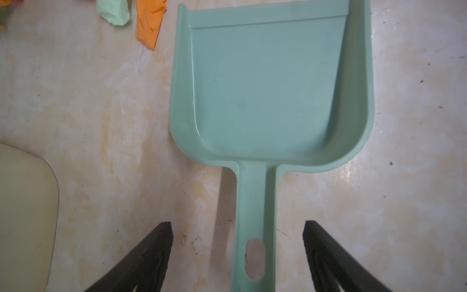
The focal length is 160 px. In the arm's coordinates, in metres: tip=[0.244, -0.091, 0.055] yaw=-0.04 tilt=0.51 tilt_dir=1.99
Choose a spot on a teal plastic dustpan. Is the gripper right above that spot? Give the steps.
Teal plastic dustpan: at (267, 88)
Going straight down, the gripper lands at: (239, 221)
Offset right in the picture ≈ 0.016 m
Offset up in the picture ≈ 0.090 m
Picture right, in the arm's axes = (cos(yaw), sin(yaw)) = (cos(-0.04), sin(-0.04)) = (0.999, -0.040)
Picture up, in the arm's axes = (-sin(yaw), cos(yaw)) = (0.040, 0.999)
Move = offset right * picture right + offset up * picture up = 0.016 * (0.999, -0.040) + 0.090 * (0.040, 0.999) = (0.020, 0.089) m
Goal = tip + move = (0.244, -0.091) + (0.020, 0.089) = (0.264, -0.002) m
Length of the move = sqrt(0.020^2 + 0.089^2) = 0.091 m
Lined up (within 0.02 m)? 0.091 >= 0.02, so no
